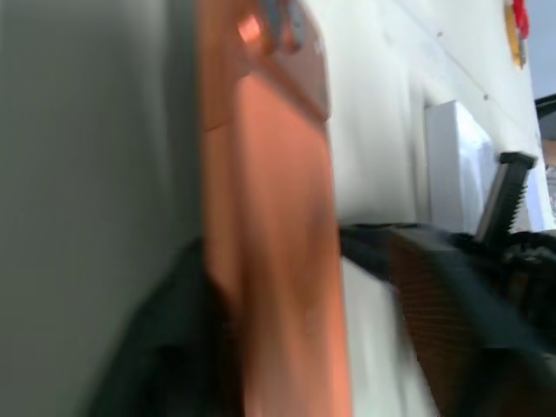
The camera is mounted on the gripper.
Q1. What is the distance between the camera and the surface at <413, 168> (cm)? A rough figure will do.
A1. 23

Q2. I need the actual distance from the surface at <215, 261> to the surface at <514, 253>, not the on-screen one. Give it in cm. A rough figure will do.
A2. 15

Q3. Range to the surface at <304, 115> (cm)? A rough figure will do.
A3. 12

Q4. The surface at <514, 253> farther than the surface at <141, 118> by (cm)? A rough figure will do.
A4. 6

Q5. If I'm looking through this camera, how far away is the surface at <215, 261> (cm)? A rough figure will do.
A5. 7

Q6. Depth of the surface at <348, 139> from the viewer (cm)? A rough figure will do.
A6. 18

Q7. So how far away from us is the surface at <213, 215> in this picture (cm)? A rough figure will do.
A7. 8

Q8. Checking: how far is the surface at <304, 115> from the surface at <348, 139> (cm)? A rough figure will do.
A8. 6

